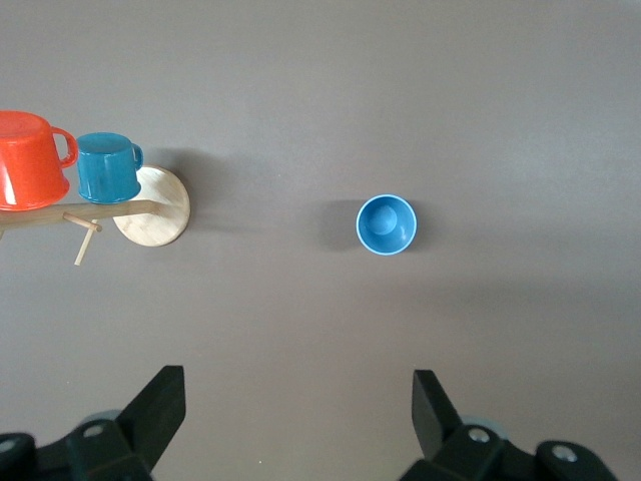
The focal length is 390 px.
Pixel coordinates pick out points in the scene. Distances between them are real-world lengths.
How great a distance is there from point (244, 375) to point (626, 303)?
62.2 cm

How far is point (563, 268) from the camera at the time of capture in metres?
0.597

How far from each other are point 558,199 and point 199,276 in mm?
576

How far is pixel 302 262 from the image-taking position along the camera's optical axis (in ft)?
2.051

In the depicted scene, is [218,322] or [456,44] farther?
[218,322]

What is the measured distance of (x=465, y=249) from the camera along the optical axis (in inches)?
23.79

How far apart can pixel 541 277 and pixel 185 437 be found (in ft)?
2.162

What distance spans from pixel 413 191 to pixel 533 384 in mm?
370

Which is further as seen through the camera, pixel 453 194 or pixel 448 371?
pixel 448 371

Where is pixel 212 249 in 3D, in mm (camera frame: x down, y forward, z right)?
(7, 633, -181)

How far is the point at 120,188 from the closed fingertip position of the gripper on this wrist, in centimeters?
43.1

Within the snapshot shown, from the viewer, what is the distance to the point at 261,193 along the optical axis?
61.4 cm

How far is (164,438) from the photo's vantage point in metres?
0.135

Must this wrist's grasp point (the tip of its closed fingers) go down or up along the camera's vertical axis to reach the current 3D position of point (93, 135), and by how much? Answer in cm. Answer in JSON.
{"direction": "up", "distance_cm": 19.9}

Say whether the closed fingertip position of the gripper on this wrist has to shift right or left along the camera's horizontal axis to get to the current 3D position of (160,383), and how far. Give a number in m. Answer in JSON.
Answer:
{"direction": "left", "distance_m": 0.046}

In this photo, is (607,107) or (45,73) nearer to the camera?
(607,107)

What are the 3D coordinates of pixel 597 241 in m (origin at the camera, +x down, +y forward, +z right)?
(-0.006, 0.588, 0.419)

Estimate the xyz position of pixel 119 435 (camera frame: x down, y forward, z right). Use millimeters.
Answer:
(53, 108, -57)

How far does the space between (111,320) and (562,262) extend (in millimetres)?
745

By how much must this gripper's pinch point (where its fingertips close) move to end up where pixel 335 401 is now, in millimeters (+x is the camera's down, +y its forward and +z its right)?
(202, 491, 30)

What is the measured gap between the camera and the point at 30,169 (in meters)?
0.344

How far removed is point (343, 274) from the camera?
0.624 m

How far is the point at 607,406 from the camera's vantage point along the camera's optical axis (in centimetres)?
62.2

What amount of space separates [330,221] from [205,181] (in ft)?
0.683

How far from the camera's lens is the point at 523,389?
0.628 meters
